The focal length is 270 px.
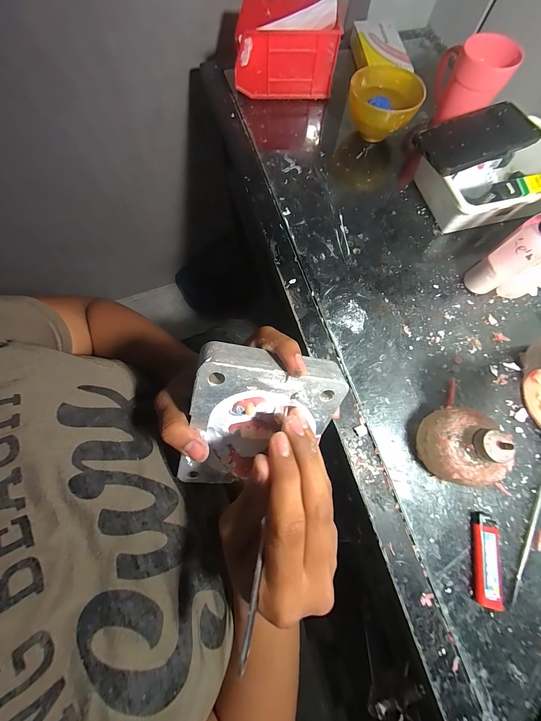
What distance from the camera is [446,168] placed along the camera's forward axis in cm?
32.5

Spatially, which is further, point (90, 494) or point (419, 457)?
point (419, 457)

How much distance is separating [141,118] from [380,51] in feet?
1.607

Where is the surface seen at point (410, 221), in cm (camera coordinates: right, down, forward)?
(21.0, -21.1, 38.9)

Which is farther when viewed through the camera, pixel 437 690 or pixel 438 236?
pixel 438 236

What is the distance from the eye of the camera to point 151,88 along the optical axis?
21.59 inches

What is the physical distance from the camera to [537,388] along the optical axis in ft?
0.752

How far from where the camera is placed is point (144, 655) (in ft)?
0.596

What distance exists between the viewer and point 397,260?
0.371 meters

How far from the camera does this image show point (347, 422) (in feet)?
1.045

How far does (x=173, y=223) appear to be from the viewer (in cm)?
80.0

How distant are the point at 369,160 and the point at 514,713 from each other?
65.9cm

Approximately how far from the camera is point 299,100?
0.447 meters

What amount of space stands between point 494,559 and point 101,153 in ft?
3.150

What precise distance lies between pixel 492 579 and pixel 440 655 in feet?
0.276

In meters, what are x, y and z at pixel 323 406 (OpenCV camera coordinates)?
(0.042, 0.034, 0.211)

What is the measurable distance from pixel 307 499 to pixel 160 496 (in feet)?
0.459

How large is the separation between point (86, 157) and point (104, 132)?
0.079 meters

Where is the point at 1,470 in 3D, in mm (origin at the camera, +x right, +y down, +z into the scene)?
(-169, 68, 176)

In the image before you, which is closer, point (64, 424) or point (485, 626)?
point (64, 424)

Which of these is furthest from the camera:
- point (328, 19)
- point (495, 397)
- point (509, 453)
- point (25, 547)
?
point (328, 19)

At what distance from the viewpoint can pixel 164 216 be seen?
2.541ft

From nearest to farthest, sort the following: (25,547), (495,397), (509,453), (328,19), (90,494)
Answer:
(25,547) < (90,494) < (509,453) < (495,397) < (328,19)
